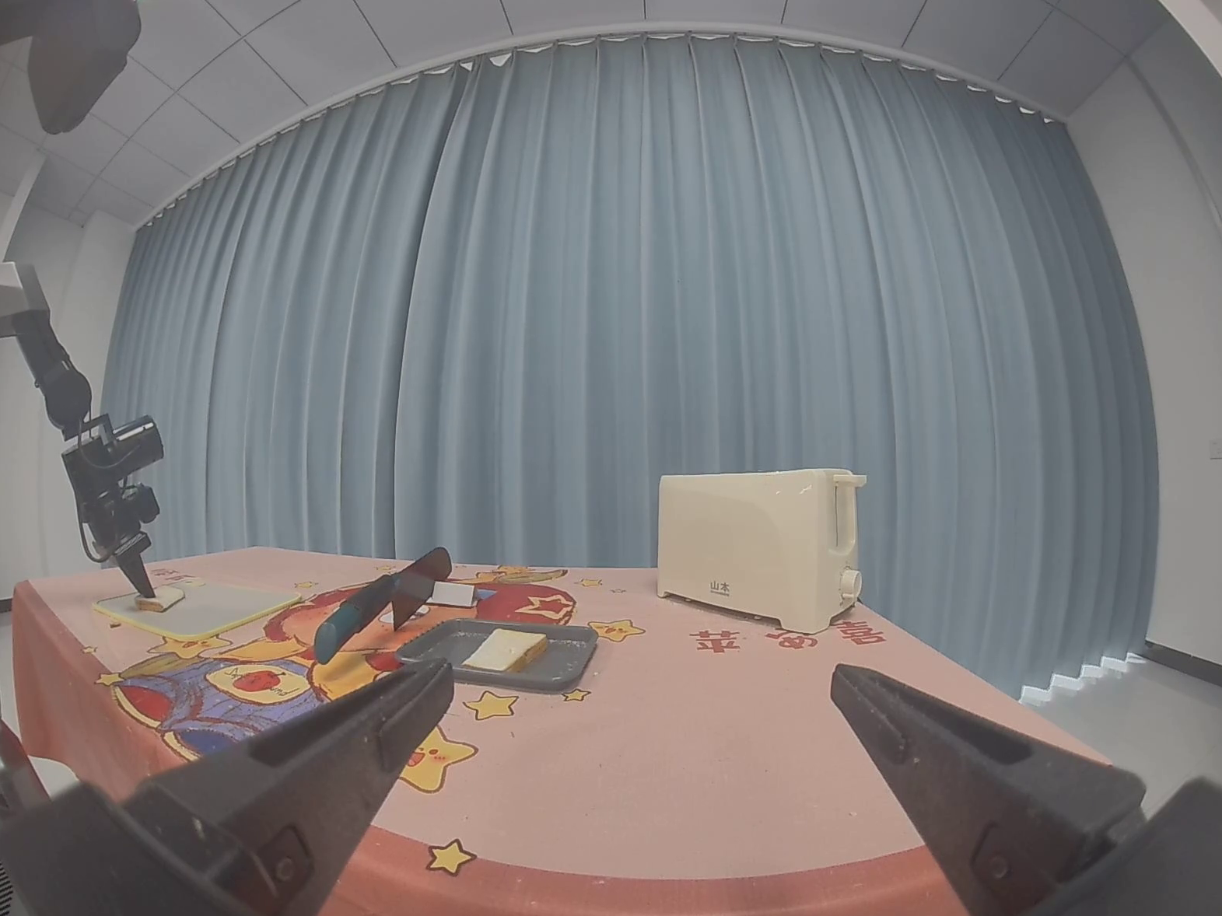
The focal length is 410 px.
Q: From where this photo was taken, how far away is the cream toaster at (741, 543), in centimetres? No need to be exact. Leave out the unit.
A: 42
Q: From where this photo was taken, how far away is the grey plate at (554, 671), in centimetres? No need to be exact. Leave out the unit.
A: 29
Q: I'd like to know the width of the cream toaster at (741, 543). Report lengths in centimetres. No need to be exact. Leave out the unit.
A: 15
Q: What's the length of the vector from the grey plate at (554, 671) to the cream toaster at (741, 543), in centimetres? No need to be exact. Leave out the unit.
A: 23
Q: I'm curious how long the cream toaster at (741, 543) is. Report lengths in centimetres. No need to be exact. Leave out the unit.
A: 23
